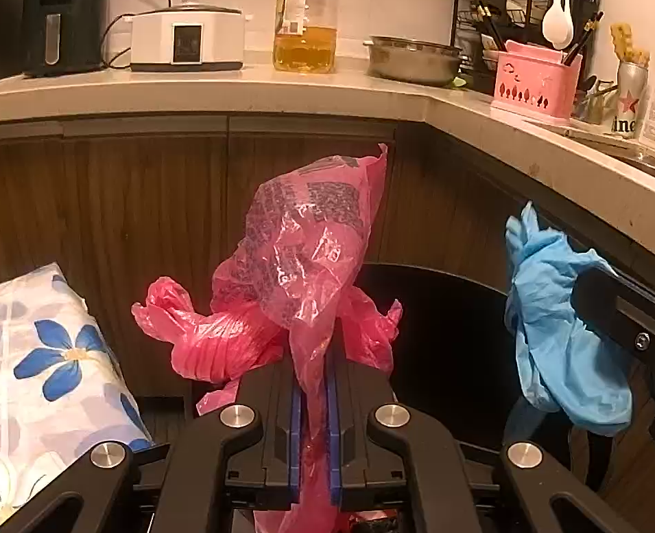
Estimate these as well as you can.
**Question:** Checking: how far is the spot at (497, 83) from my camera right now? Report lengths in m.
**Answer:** 0.695 m

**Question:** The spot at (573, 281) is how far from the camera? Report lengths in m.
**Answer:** 0.137 m

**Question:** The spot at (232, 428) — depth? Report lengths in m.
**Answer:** 0.077 m

